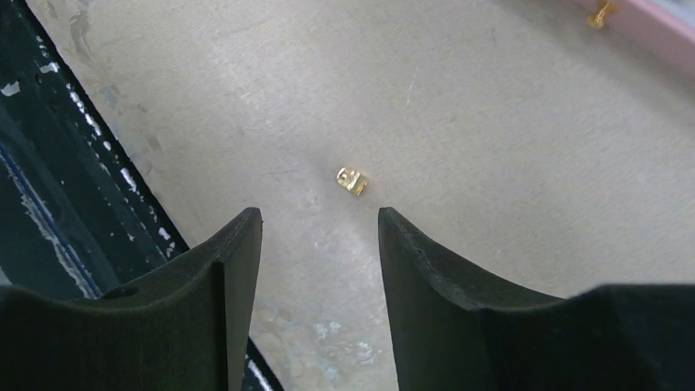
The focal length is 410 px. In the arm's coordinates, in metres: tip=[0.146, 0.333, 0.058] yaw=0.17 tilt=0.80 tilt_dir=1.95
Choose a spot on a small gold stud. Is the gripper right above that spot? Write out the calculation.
Small gold stud: at (352, 181)
Spot straight below the gripper: (341, 192)
Offset right in the image ~ 0.006 m
Offset up in the image ~ 0.006 m
Image right, in the arm's axes = (cos(yaw), sin(yaw)) = (cos(0.17), sin(0.17)) = (0.986, 0.169)
Image up, in the arm's axes = (-sin(yaw), cos(yaw)) = (-0.169, 0.986)
Move = offset right * image right + offset up * image up = 0.006 * (0.986, 0.169) + 0.006 * (-0.169, 0.986) = (0.005, 0.007) m
New position = tip + move = (0.146, 0.333) + (0.005, 0.007) = (0.151, 0.340) m
Distance to move = sqrt(0.005**2 + 0.007**2) = 0.009 m
Lined up (within 0.02 m)? 0.009 < 0.02, so yes
